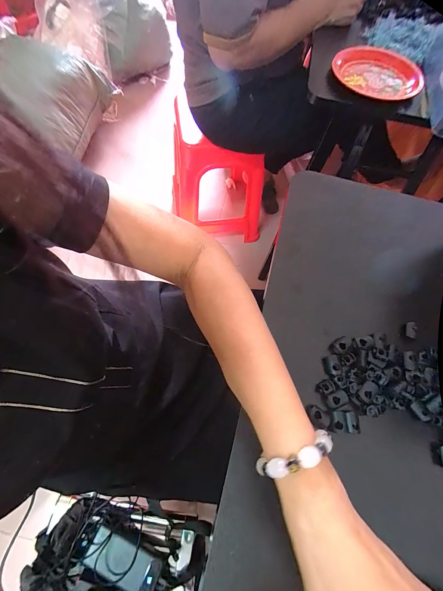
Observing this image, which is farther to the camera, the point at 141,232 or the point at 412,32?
the point at 412,32

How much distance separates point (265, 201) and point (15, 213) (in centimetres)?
109.9

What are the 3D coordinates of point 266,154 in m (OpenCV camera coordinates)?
(0.139, -0.432, 0.751)

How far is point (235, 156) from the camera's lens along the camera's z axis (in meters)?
0.760

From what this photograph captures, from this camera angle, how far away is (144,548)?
49.9cm

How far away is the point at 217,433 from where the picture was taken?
39.9cm

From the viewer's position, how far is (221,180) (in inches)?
48.72

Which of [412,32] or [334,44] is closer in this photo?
[412,32]

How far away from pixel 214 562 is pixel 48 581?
0.408 m

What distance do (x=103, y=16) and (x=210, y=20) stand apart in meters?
1.276

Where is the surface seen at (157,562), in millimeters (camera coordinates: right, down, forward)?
(-127, 530, 487)

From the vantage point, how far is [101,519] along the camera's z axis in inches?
20.46

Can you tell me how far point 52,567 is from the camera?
0.463 metres

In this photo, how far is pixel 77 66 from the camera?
1.009 meters

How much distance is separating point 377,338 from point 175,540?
0.603m

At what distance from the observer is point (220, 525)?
1.059ft

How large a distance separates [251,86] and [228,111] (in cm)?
8.9

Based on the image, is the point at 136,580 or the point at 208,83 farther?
the point at 208,83

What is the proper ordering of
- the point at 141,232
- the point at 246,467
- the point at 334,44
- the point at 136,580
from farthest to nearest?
the point at 334,44 > the point at 136,580 > the point at 246,467 > the point at 141,232

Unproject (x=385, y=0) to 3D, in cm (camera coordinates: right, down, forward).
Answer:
(35.8, -64.4, 53.6)

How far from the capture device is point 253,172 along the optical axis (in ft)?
2.633

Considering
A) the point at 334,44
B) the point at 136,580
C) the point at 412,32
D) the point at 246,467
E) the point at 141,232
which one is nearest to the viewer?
the point at 141,232

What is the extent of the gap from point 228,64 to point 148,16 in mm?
1044
